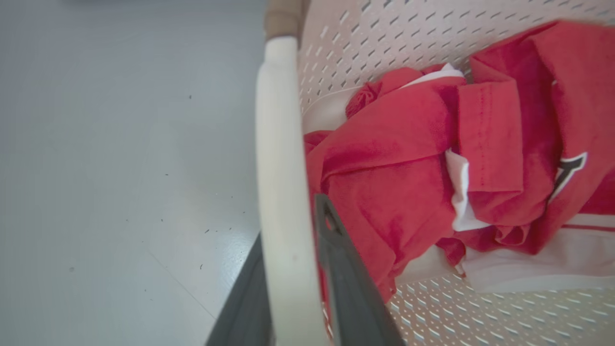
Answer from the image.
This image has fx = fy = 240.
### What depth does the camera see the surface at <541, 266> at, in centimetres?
approximately 16.5 centimetres

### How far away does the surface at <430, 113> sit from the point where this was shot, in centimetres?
approximately 14.2 centimetres

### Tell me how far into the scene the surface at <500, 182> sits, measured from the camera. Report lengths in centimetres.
approximately 13.3 centimetres

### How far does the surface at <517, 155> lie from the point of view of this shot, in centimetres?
approximately 13.1 centimetres

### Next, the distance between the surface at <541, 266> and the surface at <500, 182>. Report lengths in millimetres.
approximately 97 millimetres

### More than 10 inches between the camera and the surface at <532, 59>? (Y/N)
N

